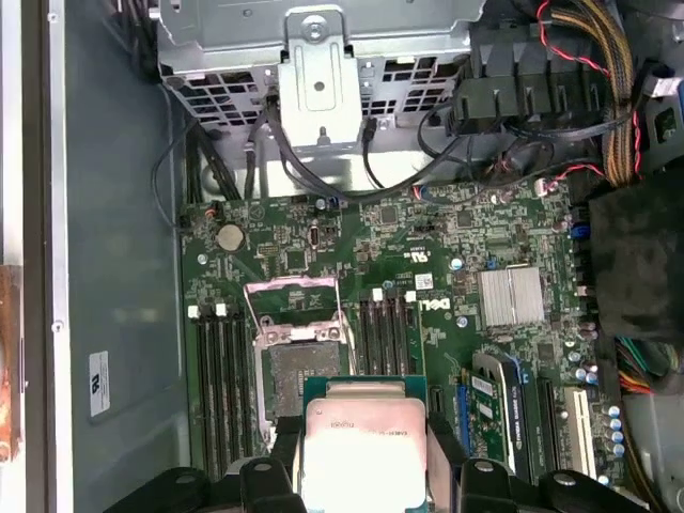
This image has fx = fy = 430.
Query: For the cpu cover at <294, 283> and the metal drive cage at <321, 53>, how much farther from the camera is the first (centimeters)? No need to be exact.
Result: The cpu cover at <294, 283> sits 7 centimeters further back.
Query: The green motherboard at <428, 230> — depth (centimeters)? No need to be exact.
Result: About 32 centimeters from the camera.
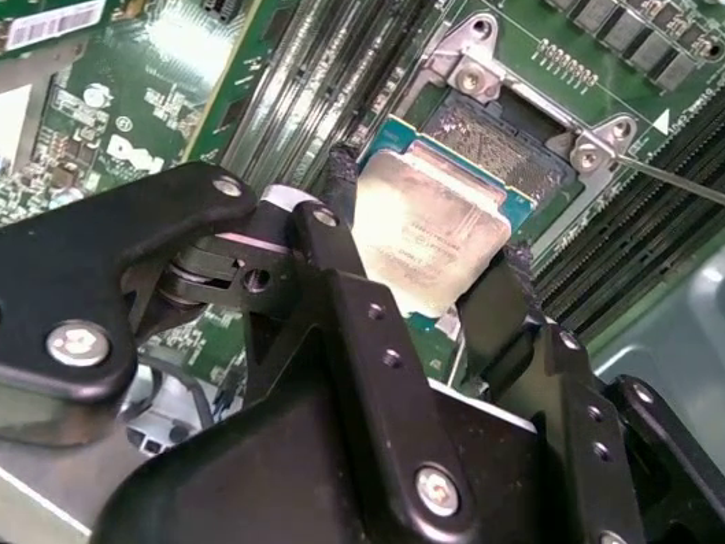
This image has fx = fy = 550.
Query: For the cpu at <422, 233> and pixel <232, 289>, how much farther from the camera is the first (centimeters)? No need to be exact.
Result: The cpu at <422, 233> sits 4 centimeters further back.
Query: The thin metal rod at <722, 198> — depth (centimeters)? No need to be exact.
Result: About 13 centimeters from the camera.
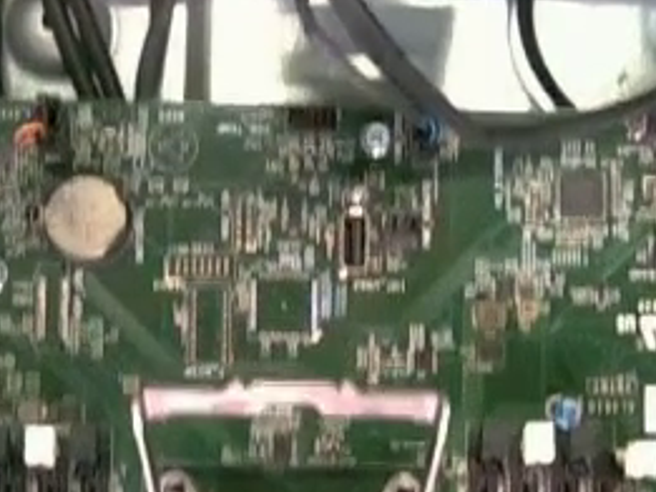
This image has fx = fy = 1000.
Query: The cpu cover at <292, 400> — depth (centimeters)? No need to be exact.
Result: About 24 centimeters from the camera.
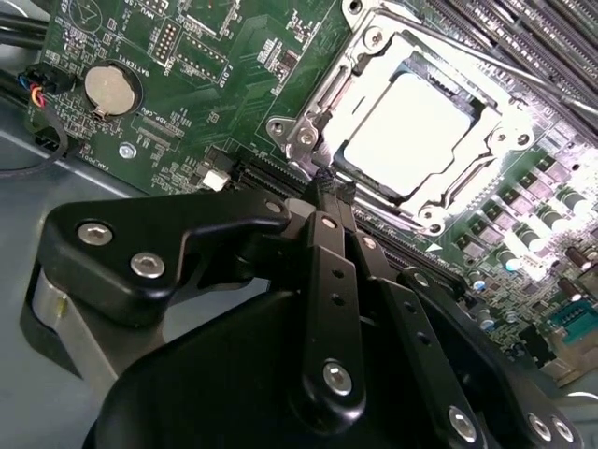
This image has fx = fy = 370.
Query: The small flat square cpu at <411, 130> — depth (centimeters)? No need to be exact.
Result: About 15 centimeters from the camera.
